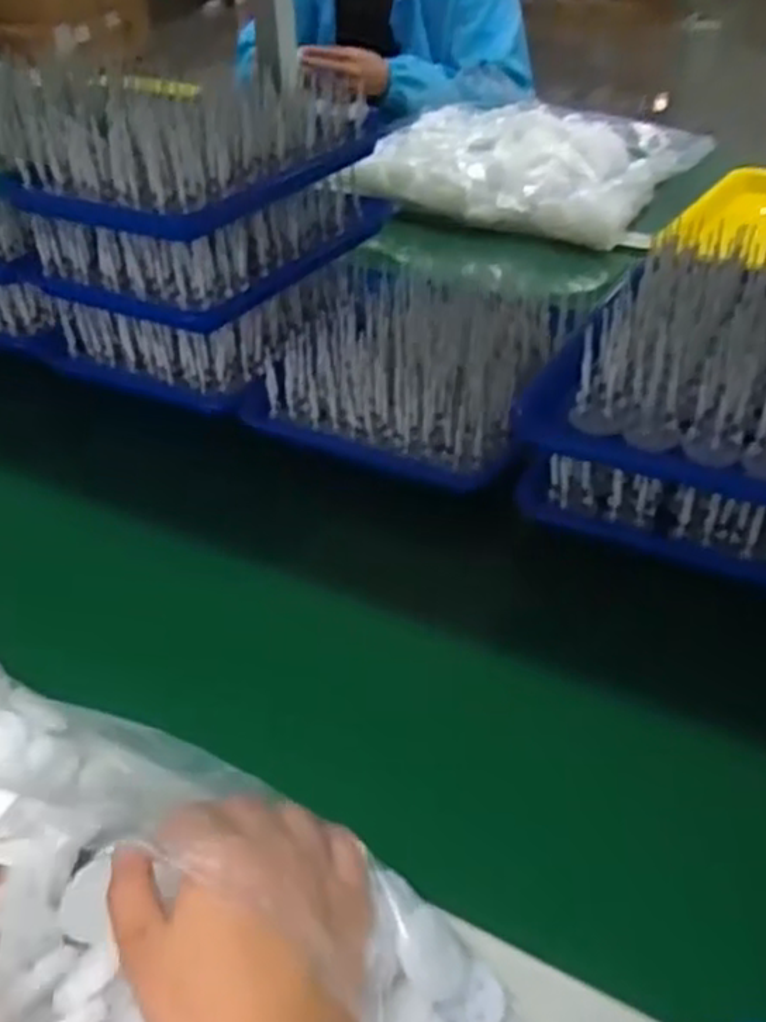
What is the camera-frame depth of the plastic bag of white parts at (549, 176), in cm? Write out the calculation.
Edge pixels: (340, 179), (712, 141)
True size parallel to the image plane ≈ 51.6 cm
Size in pixels = √((712 − 340)² + (179 − 141)²) = 374 px
Focal length ≈ 930 px
Depth = focal length × true size ÷ size in pixels = 930 × 51.6 ÷ 374 = 128.3 cm
